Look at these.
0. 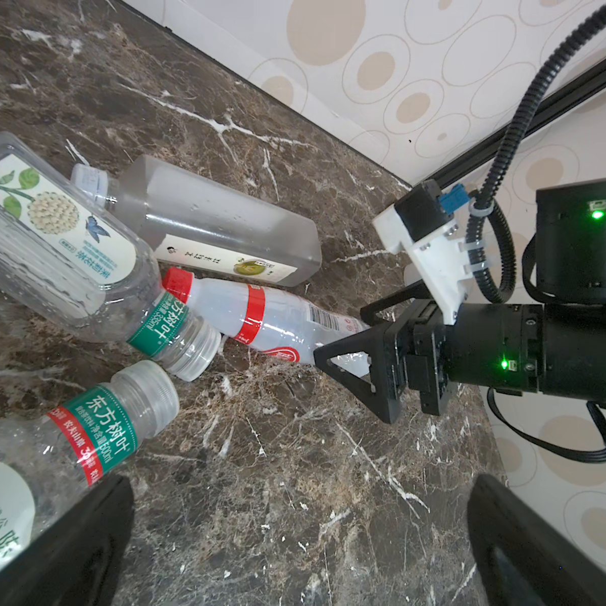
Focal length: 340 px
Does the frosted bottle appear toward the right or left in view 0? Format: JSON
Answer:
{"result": "left"}
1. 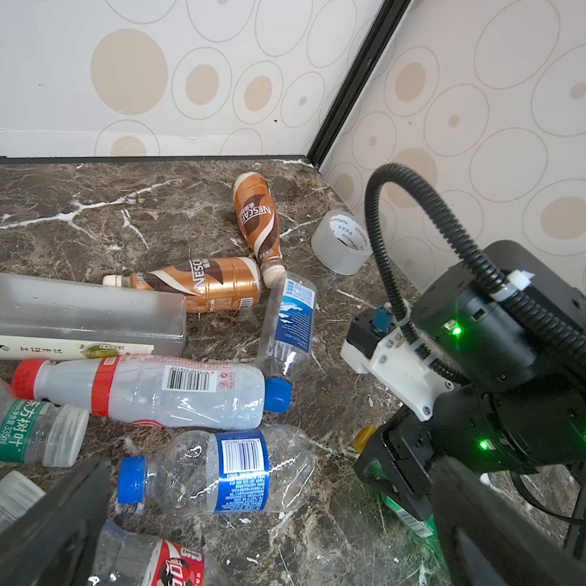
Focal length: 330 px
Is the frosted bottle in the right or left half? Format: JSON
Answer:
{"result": "left"}
